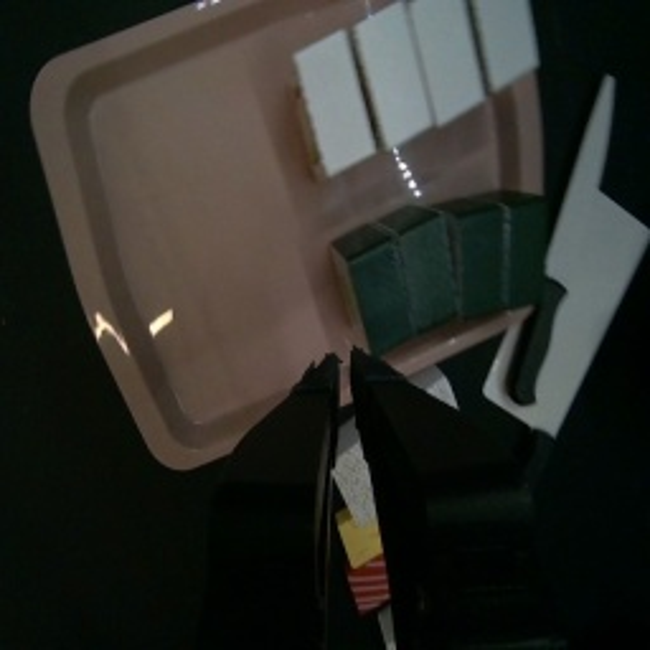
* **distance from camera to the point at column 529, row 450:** 11.8in
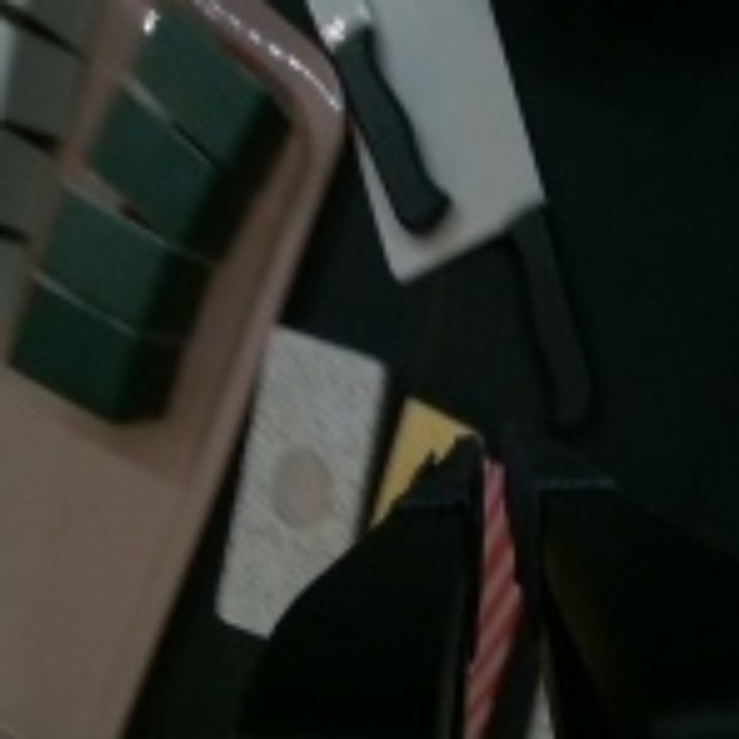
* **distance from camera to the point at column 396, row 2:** 10.5in
